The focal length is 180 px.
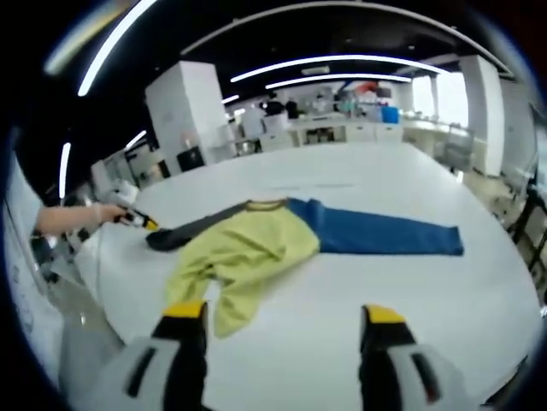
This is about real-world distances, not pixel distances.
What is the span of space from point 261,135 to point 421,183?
89.12 inches

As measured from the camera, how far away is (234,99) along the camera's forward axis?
5119mm

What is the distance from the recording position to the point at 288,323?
218 mm

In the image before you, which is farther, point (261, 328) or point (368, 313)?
point (261, 328)

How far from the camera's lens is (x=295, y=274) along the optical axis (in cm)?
28.8

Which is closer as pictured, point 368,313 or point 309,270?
point 368,313

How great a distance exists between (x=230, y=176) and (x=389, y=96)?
212.33 inches

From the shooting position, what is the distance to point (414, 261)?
0.783ft

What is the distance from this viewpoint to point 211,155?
106.19 inches

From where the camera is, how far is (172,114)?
2.170 metres

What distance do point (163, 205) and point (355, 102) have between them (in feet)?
20.602

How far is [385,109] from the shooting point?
6.060ft

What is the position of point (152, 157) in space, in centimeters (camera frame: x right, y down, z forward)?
(-399.3, -199.0, 424.3)

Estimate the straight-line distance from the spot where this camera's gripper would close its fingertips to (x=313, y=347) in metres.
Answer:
0.117

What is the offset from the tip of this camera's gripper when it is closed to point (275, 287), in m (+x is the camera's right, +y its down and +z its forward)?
(-0.020, 0.049, 0.146)

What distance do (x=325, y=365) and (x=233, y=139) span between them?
2.858 metres

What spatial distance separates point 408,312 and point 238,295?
0.250 meters

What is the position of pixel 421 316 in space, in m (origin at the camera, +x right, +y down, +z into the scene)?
(0.192, 0.129, 0.162)

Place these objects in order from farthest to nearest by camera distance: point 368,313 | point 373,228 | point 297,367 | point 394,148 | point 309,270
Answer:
point 394,148
point 373,228
point 309,270
point 297,367
point 368,313

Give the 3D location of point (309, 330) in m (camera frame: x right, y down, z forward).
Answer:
(0.037, 0.141, 0.202)

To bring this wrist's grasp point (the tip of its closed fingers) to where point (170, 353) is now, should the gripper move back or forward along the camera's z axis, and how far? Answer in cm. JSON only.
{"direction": "back", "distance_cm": 7.9}

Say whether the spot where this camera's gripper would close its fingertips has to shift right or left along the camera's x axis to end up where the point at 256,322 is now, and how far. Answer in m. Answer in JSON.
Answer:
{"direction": "left", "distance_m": 0.046}

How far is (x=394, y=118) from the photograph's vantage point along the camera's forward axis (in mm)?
1811

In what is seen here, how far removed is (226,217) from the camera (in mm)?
491

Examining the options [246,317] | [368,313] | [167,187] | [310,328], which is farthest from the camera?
[167,187]

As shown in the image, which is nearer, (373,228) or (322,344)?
(322,344)

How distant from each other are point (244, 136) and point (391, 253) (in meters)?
2.661
